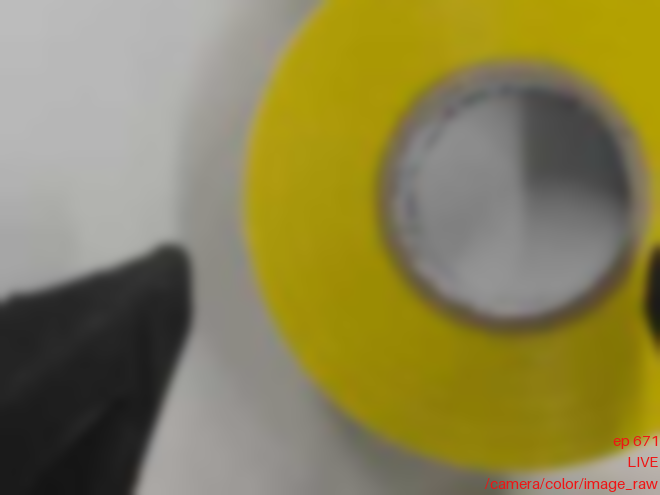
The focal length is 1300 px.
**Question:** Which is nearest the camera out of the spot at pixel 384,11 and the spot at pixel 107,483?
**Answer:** spot at pixel 107,483

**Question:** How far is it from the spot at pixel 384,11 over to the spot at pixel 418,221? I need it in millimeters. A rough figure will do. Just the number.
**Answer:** 33

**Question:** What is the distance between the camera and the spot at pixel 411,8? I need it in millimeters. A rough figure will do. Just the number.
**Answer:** 171

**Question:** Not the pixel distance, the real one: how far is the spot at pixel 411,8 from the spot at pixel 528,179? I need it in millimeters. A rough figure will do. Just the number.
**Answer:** 33

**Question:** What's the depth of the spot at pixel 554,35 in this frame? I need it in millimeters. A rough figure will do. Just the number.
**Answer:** 168

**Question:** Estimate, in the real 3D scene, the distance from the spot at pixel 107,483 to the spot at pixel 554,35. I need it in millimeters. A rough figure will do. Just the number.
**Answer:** 79

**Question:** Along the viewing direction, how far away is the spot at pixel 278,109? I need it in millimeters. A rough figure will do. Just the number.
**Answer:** 177

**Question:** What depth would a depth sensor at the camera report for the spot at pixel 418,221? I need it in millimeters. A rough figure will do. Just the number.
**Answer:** 189

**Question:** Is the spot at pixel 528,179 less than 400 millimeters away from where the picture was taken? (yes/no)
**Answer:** yes

